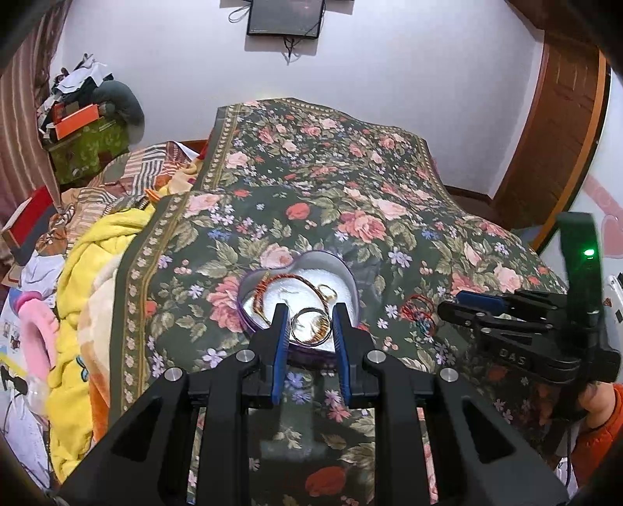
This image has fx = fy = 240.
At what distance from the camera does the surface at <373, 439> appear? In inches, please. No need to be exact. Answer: 5 inches
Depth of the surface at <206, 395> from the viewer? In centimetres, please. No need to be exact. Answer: 6 centimetres
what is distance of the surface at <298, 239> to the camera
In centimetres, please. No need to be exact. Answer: 26 centimetres
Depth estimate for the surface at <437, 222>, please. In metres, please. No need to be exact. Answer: 0.32 metres
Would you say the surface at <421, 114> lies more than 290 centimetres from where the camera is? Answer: no
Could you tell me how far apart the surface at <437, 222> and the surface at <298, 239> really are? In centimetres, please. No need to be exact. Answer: 21 centimetres
